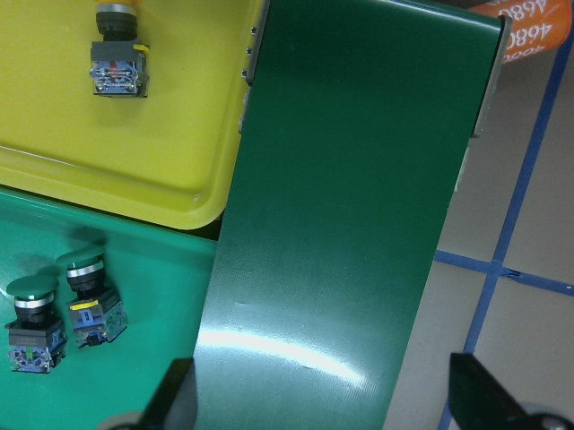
What's the spacing between the jaw tips and the printed orange cylinder at pixel <541, 21>? In centimetres, please. Format: JSON
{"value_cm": 28.7}
What's the spacing between the jaw tips and the yellow tray at pixel <152, 159>? In centimetres, please. Format: JSON
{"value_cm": 25.3}
What's the spacing between the jaw tips and the green tray at pixel <158, 268>? In centimetres, please. Format: JSON
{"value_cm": 24.1}
